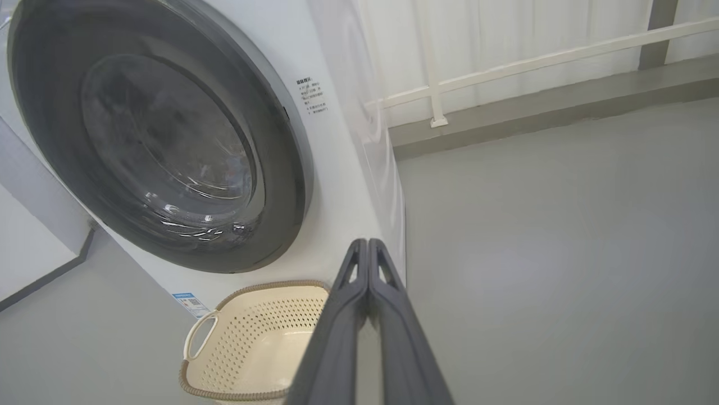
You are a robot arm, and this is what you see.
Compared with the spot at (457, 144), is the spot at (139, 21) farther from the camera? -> no
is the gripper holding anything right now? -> no, its fingers are closed together and don't appear to be holding anything.
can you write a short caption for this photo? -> a gripper reaches down near a front-loading washing machine with a laundry basket on the floor.
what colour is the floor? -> grey
